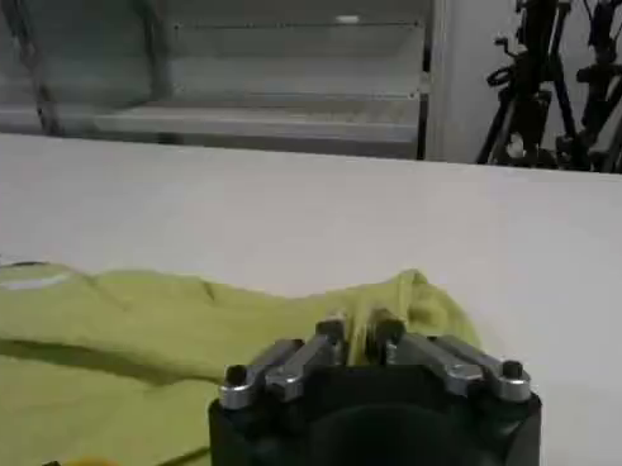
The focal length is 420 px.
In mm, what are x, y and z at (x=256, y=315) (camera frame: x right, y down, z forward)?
(-32, 50, 257)

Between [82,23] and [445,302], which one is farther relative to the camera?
[82,23]

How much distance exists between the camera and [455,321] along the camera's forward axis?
0.226m

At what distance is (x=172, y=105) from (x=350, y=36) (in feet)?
1.882

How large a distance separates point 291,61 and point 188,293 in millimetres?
1210

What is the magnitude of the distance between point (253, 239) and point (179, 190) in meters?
0.163

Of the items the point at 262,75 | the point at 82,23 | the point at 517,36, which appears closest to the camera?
the point at 517,36

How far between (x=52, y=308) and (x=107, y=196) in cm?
22.1

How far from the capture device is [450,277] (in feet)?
0.940

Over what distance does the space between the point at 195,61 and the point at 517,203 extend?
1.325 metres

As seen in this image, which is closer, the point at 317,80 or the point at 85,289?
the point at 85,289

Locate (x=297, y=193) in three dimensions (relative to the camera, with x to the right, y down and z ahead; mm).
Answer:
(-14, -42, 450)

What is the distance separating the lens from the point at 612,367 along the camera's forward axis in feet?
0.656

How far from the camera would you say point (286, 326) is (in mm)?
245

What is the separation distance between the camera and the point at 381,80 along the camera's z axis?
4.190 ft

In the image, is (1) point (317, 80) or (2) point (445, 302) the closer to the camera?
(2) point (445, 302)

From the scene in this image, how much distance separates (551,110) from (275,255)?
1170 mm

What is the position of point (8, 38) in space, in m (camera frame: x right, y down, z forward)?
(-1.096, -0.706, 1.641)

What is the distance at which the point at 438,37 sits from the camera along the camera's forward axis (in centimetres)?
118.3

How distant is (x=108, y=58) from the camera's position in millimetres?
1297

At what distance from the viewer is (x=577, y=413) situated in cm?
17.8

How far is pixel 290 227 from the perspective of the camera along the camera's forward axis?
0.375 m

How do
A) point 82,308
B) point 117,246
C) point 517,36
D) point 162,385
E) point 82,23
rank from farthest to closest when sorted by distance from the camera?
point 82,23, point 517,36, point 117,246, point 82,308, point 162,385
